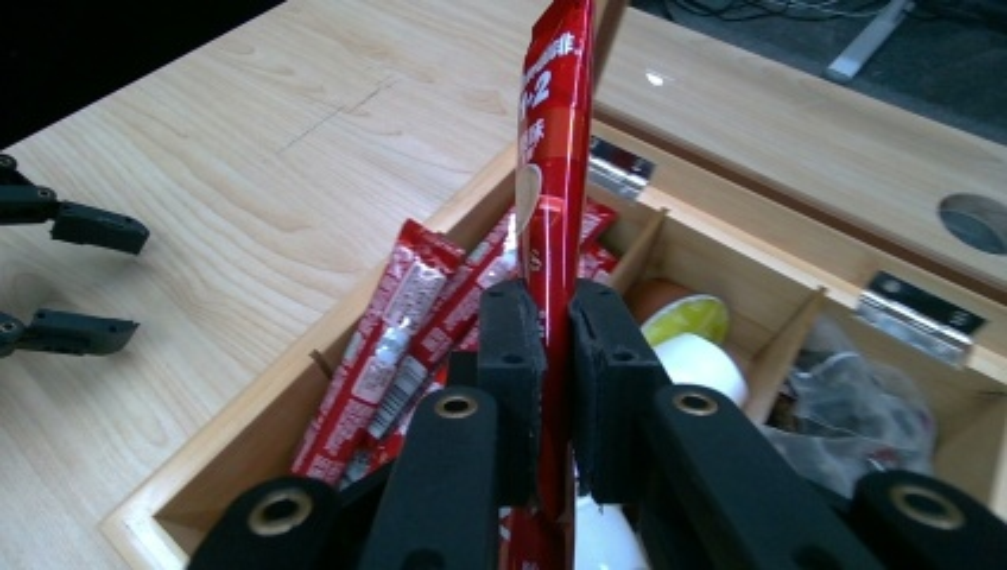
<question>In a per-half count of items, which half's total, right or left, does the metal hinge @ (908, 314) not add to?
A. right B. left</question>
<answer>B. left</answer>
<question>If I flick the wooden box @ (746, 229) sideways toward whichever left-or-right border of the image is farthest, does it go right or left?
A. right B. left</question>
<answer>B. left</answer>
<question>One statement says the metal hinge is right of the image centre; another says it is left. Which should be rejected, the first or the second?
A. the first B. the second</question>
<answer>B. the second</answer>
